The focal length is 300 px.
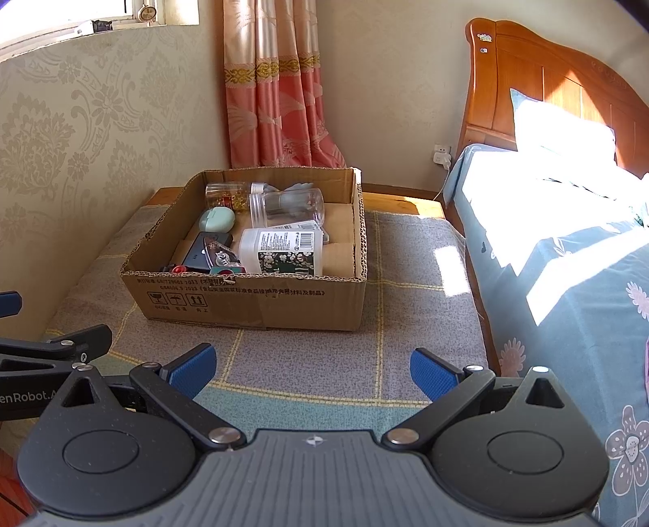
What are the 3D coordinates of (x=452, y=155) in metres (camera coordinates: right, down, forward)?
(0.708, -0.629, 1.338)

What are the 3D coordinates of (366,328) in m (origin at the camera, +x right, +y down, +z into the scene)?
(0.056, 0.053, 0.316)

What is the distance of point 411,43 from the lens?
98.9cm

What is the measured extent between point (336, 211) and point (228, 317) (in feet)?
0.80

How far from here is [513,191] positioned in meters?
0.79

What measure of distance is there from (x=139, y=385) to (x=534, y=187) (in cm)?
116.6

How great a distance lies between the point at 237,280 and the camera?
262mm

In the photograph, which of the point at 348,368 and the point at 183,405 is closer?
the point at 183,405

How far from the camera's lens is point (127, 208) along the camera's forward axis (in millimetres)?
486

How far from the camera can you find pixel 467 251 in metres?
1.03

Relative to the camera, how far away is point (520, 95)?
0.89 metres

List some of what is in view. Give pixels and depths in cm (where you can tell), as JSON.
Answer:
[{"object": "wall socket", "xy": [439, 157], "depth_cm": 133.9}, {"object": "cardboard box", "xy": [252, 302], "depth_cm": 28.1}, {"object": "cloth", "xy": [406, 324], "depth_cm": 31.7}, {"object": "mint case", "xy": [217, 219], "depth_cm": 40.0}, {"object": "clear jar", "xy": [286, 207]}, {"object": "bed", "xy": [568, 243], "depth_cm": 60.3}]

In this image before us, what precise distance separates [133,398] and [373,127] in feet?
4.88

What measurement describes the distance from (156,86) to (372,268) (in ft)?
1.86

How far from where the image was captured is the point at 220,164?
88.8 centimetres

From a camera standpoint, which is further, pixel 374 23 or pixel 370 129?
pixel 370 129

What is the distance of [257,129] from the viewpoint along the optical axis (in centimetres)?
85.0

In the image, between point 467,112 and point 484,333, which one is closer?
point 484,333
